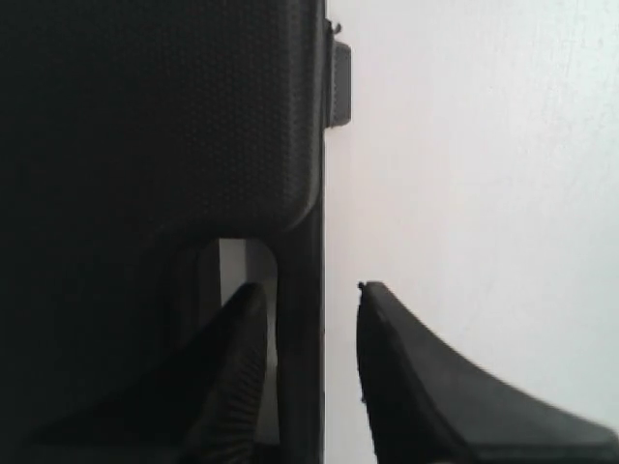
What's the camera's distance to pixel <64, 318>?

I'd say 5.3 in.

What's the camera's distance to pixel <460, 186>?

Around 6.8 in.

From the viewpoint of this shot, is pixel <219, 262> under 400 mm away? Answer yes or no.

Yes

